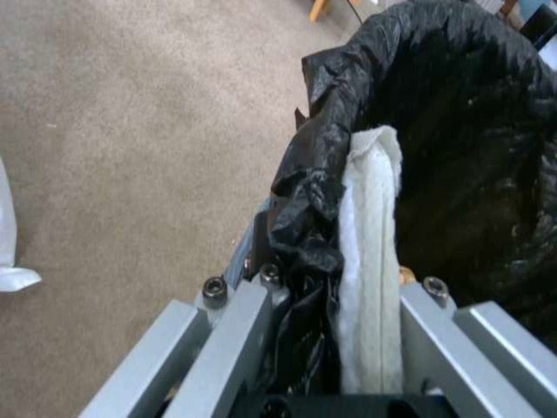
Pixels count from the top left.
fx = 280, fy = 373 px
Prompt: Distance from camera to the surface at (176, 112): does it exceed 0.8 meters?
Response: no

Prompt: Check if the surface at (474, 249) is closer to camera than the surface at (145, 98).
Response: yes

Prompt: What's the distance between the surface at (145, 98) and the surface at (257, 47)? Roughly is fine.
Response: about 0.44 meters

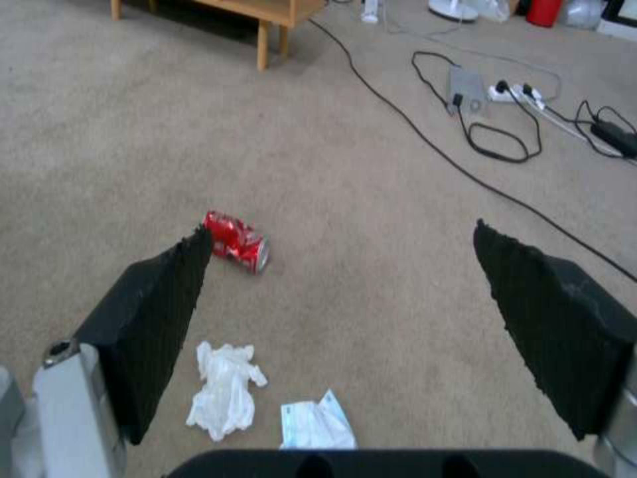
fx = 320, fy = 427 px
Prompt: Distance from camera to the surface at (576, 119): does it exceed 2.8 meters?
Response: no

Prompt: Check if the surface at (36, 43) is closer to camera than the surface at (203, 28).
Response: yes

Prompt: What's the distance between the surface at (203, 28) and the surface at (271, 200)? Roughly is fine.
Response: about 0.98 meters

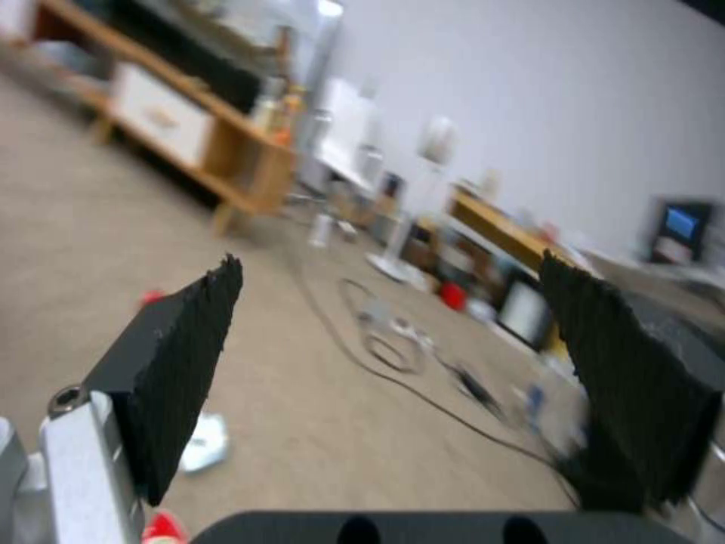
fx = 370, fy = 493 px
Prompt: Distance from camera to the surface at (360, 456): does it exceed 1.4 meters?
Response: no

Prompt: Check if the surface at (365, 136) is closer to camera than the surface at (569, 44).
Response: yes

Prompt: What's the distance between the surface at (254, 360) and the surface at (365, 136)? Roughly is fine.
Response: about 2.52 meters

